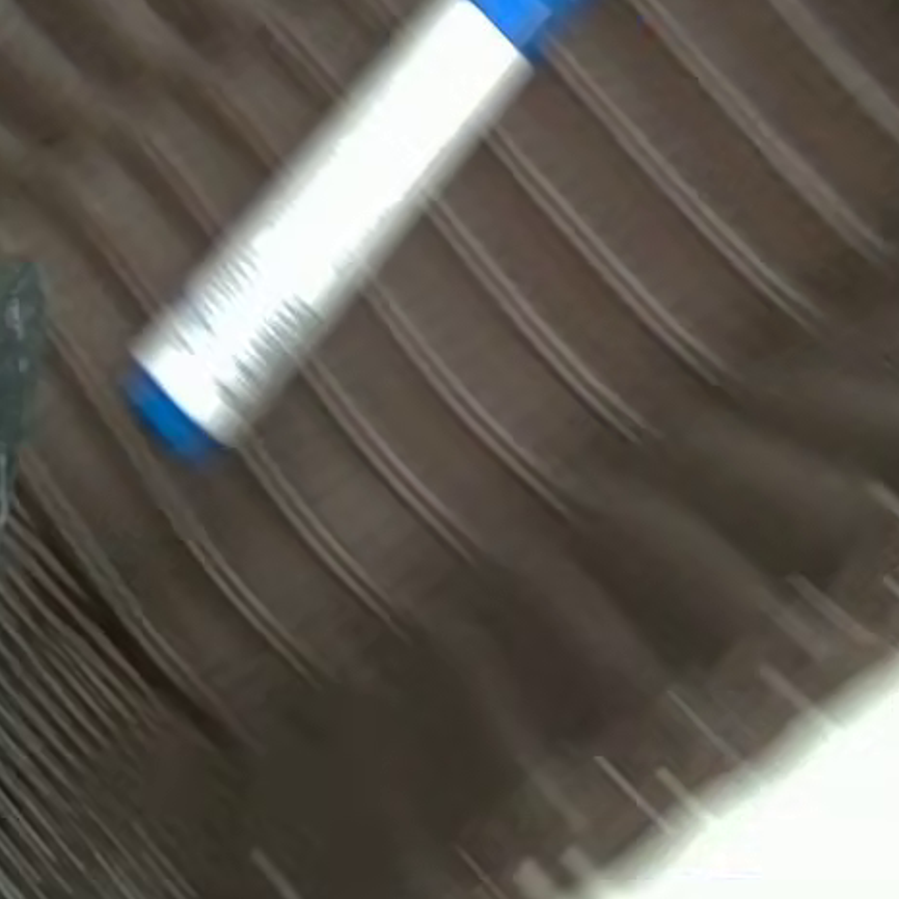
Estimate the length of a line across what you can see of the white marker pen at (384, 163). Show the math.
True size ~ 2.8 cm
Opposite edges: (328, 118), (429, 200)
Size in the image = sqrt((429 - 328)**2 + (200 - 118)**2) = 130 px
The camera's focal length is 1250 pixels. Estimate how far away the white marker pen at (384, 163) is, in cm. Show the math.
Depth = focal length * true size / size in the image = 1250 * 2.8 / 130 = 26.9 cm
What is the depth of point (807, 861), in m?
0.264
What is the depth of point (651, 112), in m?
0.267
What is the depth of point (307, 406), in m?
0.265
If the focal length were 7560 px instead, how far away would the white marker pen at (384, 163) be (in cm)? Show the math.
Depth = focal length * true size / size in the image = 7560 * 2.8 / 130 = 162.8 cm
